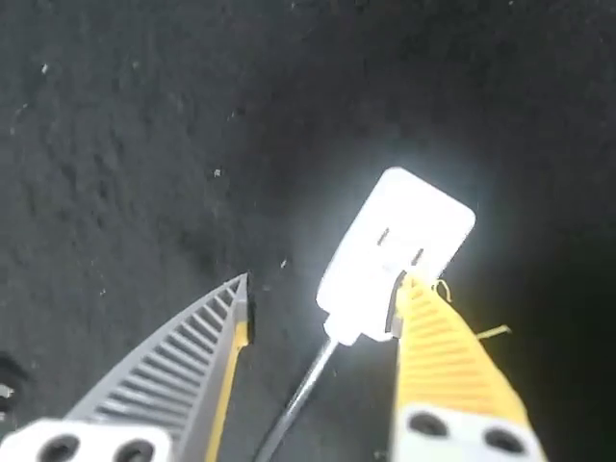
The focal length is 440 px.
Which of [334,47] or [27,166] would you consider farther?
[27,166]

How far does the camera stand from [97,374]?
6.94 inches

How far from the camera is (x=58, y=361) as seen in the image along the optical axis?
177mm

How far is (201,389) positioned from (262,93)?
0.103m

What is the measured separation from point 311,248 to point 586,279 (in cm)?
9.2

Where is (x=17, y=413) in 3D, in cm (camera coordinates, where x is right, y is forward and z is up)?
(-11.7, 18.3, -7.9)

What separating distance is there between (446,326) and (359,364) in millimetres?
64

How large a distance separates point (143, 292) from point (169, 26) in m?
0.098

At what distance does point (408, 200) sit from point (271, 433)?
0.105 m

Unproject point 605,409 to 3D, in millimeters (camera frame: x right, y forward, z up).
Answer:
(106, 149, -64)

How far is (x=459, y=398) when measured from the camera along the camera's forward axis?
0.083 metres

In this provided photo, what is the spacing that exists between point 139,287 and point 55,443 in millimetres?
103

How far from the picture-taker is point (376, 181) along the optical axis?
15.1cm

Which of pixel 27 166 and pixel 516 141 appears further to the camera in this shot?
pixel 27 166

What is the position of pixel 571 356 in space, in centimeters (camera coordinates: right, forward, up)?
(9.3, 14.9, -4.5)

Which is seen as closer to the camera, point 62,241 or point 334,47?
point 334,47

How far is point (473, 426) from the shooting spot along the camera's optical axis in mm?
74

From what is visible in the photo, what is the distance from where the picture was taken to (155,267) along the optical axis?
0.548 ft

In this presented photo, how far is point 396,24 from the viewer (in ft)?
0.472

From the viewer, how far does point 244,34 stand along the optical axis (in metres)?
0.152

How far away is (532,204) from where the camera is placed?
0.474 feet
